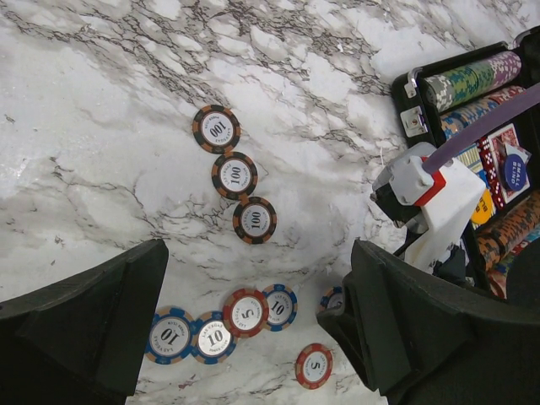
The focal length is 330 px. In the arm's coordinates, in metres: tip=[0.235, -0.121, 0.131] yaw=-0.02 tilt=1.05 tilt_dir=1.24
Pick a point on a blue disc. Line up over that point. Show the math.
Blue disc: pixel (170, 345)
Spot straight below the gripper: (189, 244)
Offset right in the picture ≈ -0.013 m
Offset up in the picture ≈ -0.074 m
Picture right, in the arm's axes = (cos(yaw), sin(yaw)) = (cos(-0.02), sin(-0.02)) = (1.000, -0.020)
Picture up, in the arm's axes = (-sin(yaw), cos(yaw)) = (0.020, 1.000)
Move = offset right × picture right + offset up × picture up = -0.013 × (1.000, -0.020) + (-0.074) × (0.020, 1.000) = (-0.014, -0.074) m
New position = tip + move = (0.235, -0.121) + (-0.014, -0.074) = (0.221, -0.195) m
Distance to move = √((-0.014)² + (-0.074)²) = 0.075 m
Lined up before moving (within 0.02 m)? 0.075 ≥ 0.02, so no
